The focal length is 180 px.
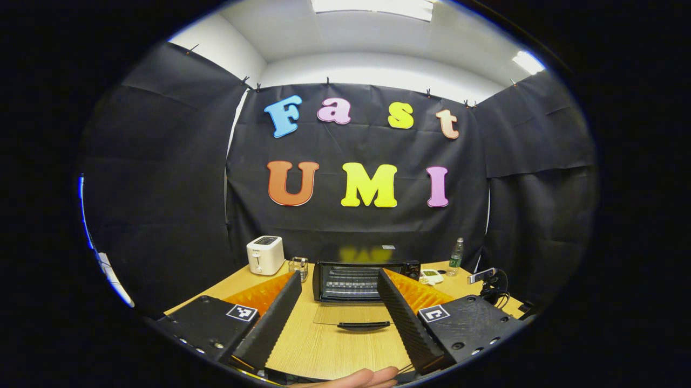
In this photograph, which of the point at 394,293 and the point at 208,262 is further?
the point at 208,262

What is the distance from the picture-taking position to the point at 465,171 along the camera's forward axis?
927 millimetres

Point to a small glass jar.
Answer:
(298,265)

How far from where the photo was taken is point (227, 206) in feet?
2.788

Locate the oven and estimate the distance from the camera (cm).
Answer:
(351, 279), 56.5 cm

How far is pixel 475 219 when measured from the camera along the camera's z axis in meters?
0.882

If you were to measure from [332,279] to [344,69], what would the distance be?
1.545 m

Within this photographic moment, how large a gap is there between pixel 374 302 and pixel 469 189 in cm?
96.3

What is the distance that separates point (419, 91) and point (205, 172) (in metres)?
1.538

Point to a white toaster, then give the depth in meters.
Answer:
(265, 254), 0.594 meters

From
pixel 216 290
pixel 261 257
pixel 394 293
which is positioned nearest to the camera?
pixel 394 293

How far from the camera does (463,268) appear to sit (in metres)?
0.878

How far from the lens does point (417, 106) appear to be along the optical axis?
38.05 inches

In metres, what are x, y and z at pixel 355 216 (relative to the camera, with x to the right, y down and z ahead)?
(0.065, 0.119, 0.939)

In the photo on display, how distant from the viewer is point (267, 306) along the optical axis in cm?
7.6

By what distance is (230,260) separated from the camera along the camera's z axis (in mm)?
833

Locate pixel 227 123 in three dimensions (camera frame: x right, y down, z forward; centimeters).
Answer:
(-71.1, -51.8, 77.8)

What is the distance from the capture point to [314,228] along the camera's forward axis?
92.5cm

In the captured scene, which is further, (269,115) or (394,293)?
(269,115)

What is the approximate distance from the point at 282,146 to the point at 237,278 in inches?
33.13
